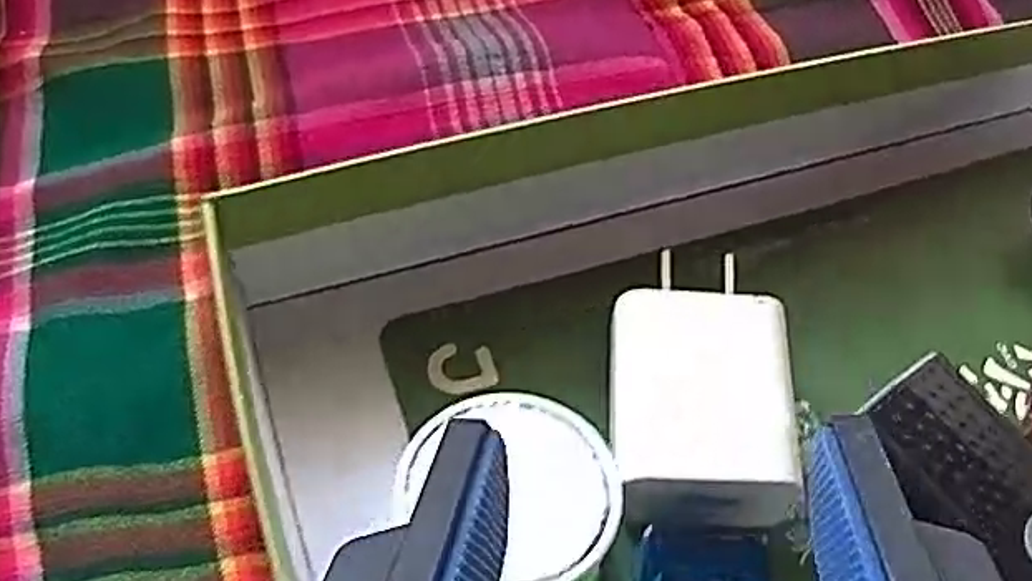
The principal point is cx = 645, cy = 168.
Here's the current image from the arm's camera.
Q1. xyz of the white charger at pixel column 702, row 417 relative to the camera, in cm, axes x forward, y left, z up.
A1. (17.4, -0.9, -4.0)

